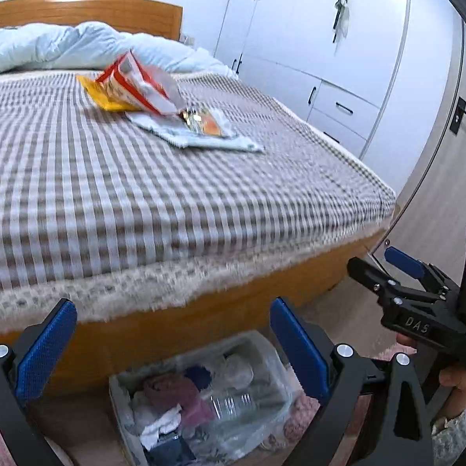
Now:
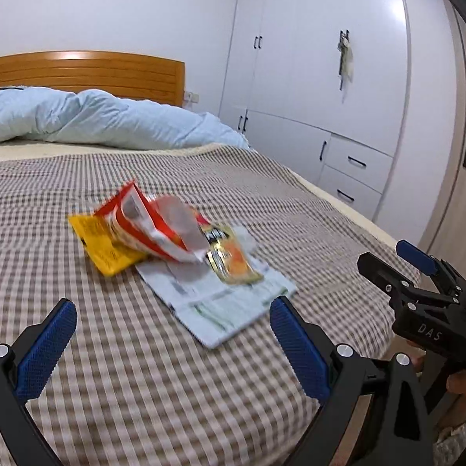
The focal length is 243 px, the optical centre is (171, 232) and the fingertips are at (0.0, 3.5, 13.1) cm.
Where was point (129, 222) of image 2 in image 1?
[123, 77]
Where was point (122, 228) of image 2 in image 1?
[117, 82]
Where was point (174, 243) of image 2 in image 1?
[157, 90]
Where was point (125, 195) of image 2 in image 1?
[122, 59]
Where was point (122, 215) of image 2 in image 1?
[118, 73]
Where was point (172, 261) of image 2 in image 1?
[155, 113]
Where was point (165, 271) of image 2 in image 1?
[148, 117]
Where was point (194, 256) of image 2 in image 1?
[172, 106]
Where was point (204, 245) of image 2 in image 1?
[182, 106]
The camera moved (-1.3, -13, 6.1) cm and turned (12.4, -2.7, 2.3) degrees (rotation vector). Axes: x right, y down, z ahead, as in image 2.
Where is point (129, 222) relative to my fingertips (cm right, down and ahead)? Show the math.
In image 1: (123, 77)
Lens distortion: too large to triangulate
Estimated depth ≈ 24.9 cm
Right of the camera = (x - centre x) × depth / focal length = (129 - 171) × 24.9 / 243 = -4.3 cm
Down from the camera = (y - centre y) × depth / focal length = (222 - 232) × 24.9 / 243 = -1.0 cm
From the fingertips = (right, down, depth) - fingertips = (-4.3, -1.0, 24.9) - (0.0, 3.5, 13.1) = (-4.3, -4.5, 11.8) cm
If I closed now, would that point be between the fingertips? no
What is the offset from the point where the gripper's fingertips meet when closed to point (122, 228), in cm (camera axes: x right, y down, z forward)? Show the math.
In image 1: (117, 82)
Lens distortion: too large to triangulate
Estimated depth ≈ 25.6 cm
Right of the camera = (x - centre x) × depth / focal length = (122 - 171) × 25.6 / 243 = -5.2 cm
Down from the camera = (y - centre y) × depth / focal length = (228 - 232) × 25.6 / 243 = -0.4 cm
From the fingertips = (right, down, depth) - fingertips = (-5.2, -0.4, 25.6) - (0.0, 3.5, 13.1) = (-5.2, -3.9, 12.5) cm
If I closed now, would that point be between the fingertips? no
